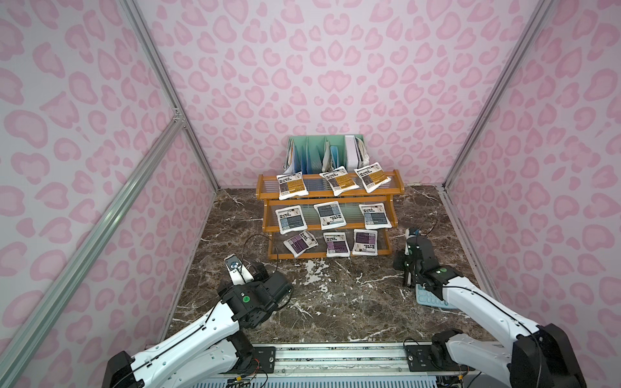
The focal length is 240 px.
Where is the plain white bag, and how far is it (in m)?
(297, 243), 0.984 m
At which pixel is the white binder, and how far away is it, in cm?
(352, 159), 96.4 cm
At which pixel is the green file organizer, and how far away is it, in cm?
(310, 154), 112.4 cm
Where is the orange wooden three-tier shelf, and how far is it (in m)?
(336, 214), 0.913 m
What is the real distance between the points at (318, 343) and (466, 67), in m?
1.075
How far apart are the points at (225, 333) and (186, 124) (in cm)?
82.7
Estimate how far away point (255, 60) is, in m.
0.842
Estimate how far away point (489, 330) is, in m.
0.492
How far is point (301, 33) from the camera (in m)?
0.789
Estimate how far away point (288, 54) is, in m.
0.829
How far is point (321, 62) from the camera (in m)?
0.852
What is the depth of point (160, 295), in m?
0.860
